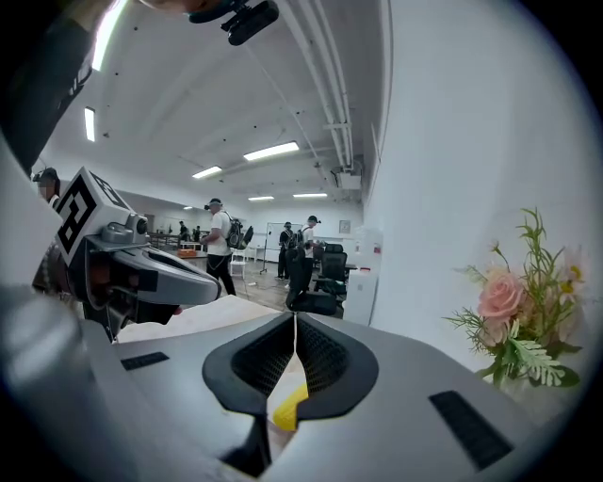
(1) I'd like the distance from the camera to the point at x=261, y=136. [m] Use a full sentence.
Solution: The point at x=261, y=136 sits 2.78 m from the camera.
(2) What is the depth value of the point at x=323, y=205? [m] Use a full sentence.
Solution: From the viewpoint of this photo, the point at x=323, y=205 is 4.90 m away.
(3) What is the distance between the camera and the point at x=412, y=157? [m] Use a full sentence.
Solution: Looking through the camera, the point at x=412, y=157 is about 0.52 m away.
